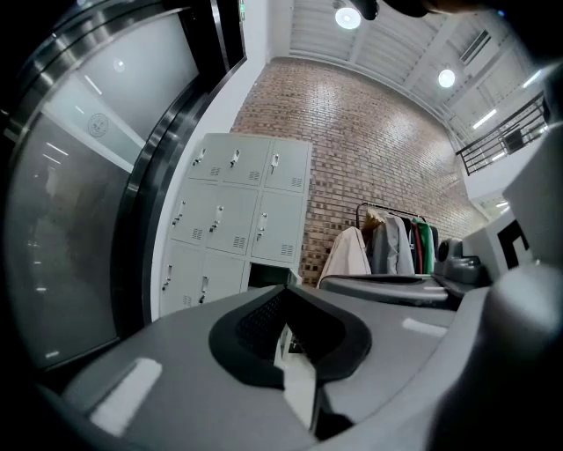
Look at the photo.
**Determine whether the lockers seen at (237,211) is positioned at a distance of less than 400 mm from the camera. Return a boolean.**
false

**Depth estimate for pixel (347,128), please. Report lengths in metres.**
About 1.506 m from the camera.

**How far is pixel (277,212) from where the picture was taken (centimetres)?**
About 81.1 cm from the camera.

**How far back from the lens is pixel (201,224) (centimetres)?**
Approximately 77.2 cm.

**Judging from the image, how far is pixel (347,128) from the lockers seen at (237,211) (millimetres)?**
Roughly 1869 mm.

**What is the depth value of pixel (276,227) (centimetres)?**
Its depth is about 79.5 cm.

